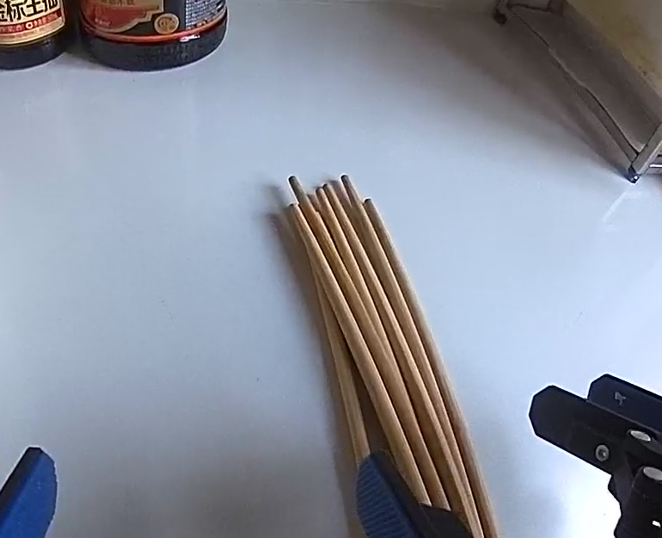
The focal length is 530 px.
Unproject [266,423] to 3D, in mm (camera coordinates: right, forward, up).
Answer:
(-25, 201, -61)

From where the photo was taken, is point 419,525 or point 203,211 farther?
point 203,211

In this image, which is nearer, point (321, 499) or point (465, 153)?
point (321, 499)

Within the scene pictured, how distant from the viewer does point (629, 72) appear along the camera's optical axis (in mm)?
427

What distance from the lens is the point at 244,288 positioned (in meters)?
0.233

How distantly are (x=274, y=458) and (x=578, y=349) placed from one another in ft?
0.575

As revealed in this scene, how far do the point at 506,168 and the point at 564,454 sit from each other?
0.602 ft

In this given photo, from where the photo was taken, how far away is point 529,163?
13.43 inches

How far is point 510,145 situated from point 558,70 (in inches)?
5.33

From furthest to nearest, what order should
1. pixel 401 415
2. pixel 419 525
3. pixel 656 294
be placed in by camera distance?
pixel 656 294 > pixel 401 415 > pixel 419 525

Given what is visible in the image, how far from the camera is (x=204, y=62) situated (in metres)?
0.325

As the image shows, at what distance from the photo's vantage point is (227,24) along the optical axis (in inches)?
13.27

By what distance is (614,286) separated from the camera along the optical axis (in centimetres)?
29.9

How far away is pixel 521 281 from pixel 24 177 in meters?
0.273

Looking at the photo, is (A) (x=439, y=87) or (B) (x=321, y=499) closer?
(B) (x=321, y=499)

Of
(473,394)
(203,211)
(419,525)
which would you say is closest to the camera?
(419,525)

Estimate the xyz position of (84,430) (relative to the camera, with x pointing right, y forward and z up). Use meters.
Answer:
(-0.093, 0.179, -0.062)

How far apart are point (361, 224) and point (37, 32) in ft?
0.774

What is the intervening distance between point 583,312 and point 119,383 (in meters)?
0.247

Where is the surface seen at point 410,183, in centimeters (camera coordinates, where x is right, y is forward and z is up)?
(4.7, 29.8, 4.9)

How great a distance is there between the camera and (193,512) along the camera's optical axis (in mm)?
174

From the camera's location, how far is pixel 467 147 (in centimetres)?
33.2

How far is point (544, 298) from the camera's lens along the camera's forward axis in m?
0.276
